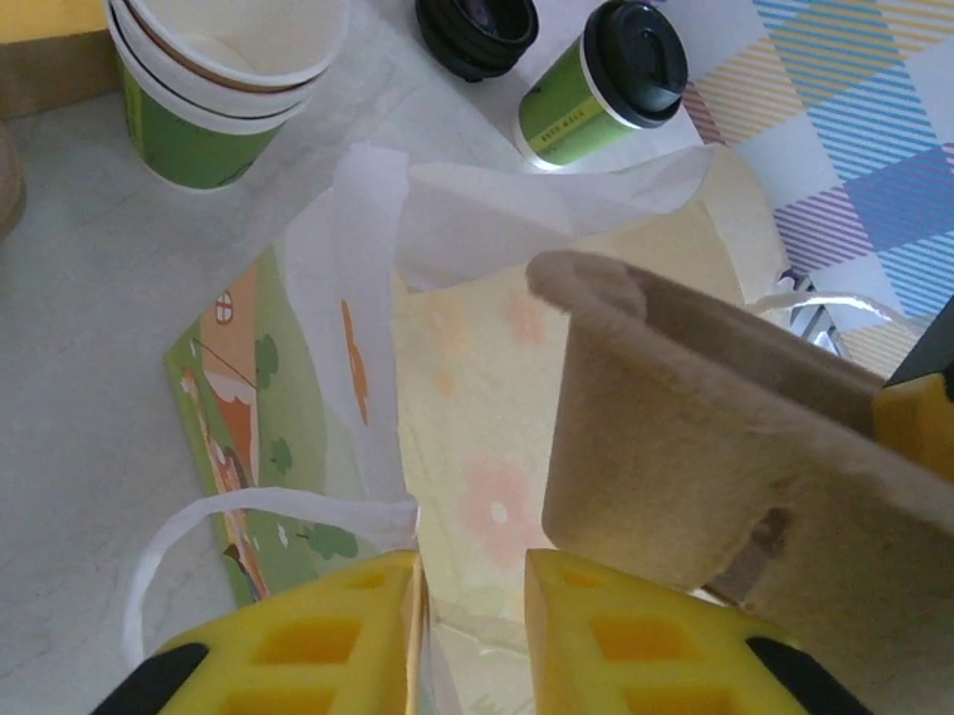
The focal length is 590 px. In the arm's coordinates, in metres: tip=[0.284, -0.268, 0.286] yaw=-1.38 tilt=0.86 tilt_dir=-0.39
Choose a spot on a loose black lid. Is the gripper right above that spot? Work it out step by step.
Loose black lid: pixel (477, 27)
Where the gripper would land: (202, 525)
Gap right in the image ≈ 0.137 m
Gap up in the image ≈ 0.335 m
Image right, in the arm's axes = (cos(yaw), sin(yaw)) = (cos(-1.38), sin(-1.38)) = (0.190, -0.982)
Image up, in the arm's axes = (-sin(yaw), cos(yaw)) = (0.982, 0.190)
Move = gap right · image right + gap up · image up = 0.137 · (0.190, -0.982) + 0.335 · (0.982, 0.190) = (0.355, -0.071) m
Target = tip + move = (0.284, -0.268) + (0.355, -0.071) = (0.639, -0.339) m
Distance to move = √(0.355² + (-0.071)²) = 0.362 m
Lined up (within 0.02 m)? 0.362 ≥ 0.02, so no
